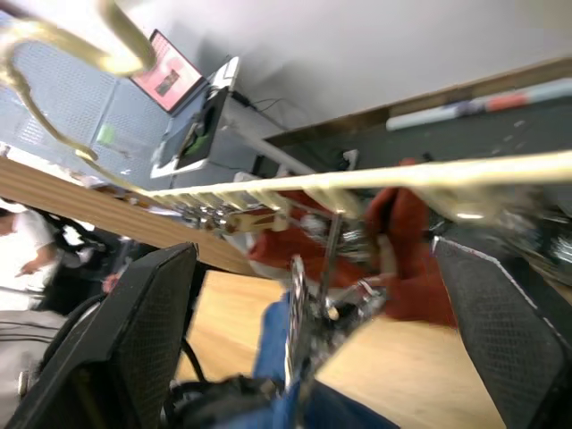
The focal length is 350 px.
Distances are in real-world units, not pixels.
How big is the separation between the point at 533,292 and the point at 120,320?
79mm

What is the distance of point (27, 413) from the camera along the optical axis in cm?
5.2

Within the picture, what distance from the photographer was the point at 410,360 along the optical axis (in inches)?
13.03

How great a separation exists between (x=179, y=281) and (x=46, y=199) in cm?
45.8

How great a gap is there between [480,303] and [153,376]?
0.074 metres

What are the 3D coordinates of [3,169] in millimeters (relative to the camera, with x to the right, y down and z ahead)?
(-340, -53, 414)

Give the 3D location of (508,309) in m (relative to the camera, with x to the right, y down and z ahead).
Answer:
(0.045, 0.020, 0.070)

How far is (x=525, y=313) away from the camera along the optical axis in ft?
0.218

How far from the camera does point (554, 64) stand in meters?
0.950

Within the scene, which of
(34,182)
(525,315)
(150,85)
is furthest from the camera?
(150,85)

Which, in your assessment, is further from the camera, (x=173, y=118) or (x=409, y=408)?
(x=173, y=118)

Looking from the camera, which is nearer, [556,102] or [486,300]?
[486,300]

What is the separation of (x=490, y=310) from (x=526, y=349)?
0.036 ft

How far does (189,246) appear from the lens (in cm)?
10.3

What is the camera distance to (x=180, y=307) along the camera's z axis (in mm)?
90

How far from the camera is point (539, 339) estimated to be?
2.49 inches

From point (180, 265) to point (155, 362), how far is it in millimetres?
26

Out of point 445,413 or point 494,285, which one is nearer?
point 494,285

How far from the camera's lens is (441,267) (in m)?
0.099

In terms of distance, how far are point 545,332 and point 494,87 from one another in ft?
4.090

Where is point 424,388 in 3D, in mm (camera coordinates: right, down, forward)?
(125, 159, 314)

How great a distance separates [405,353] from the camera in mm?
337

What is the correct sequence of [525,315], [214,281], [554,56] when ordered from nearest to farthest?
[525,315] < [214,281] < [554,56]
